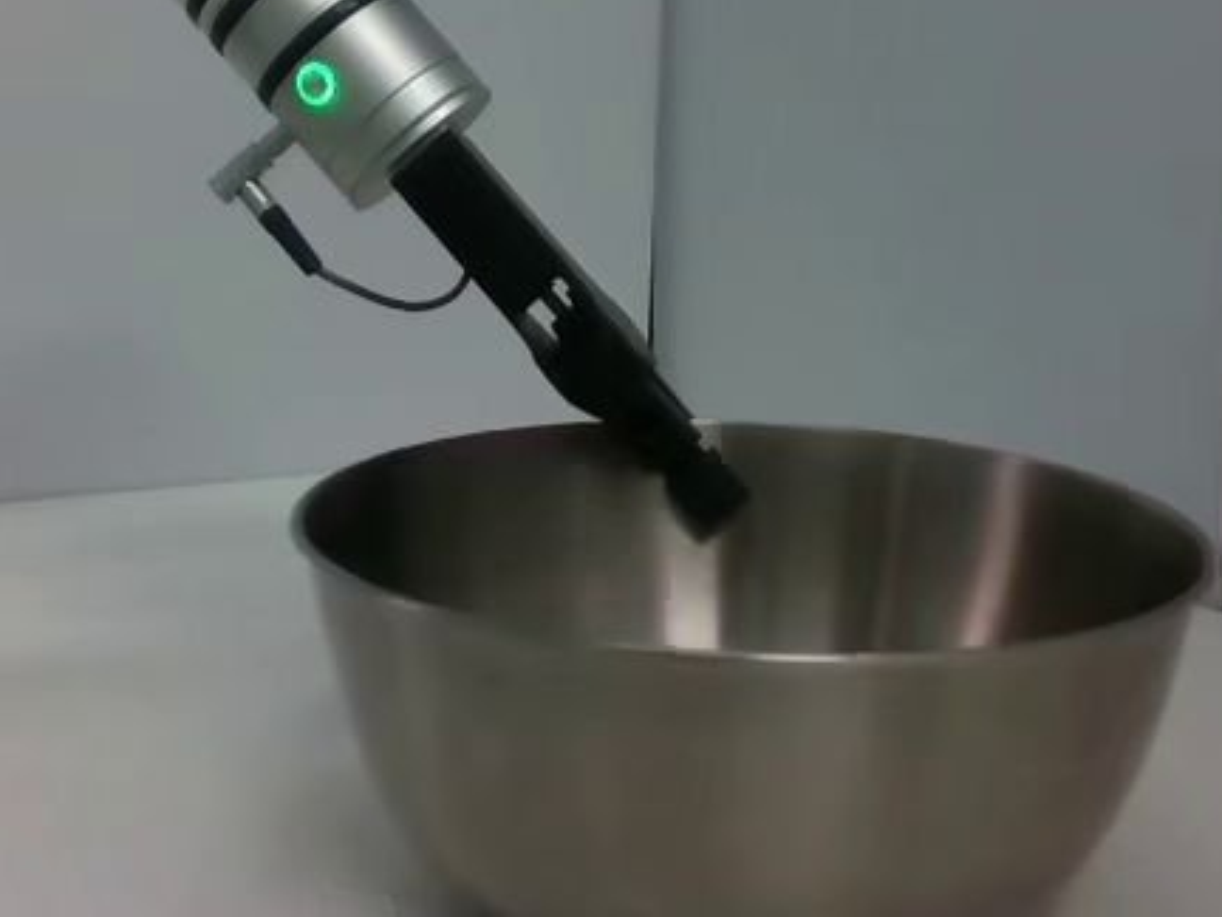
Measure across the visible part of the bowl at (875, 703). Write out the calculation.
Physical size ≈ 18.0 cm
Edge pixels: (338, 670), (1172, 670)
Size in the image = 1172 - 338 = 834 px
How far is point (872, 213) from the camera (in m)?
0.862
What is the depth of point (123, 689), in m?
0.570
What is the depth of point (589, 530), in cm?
52.6
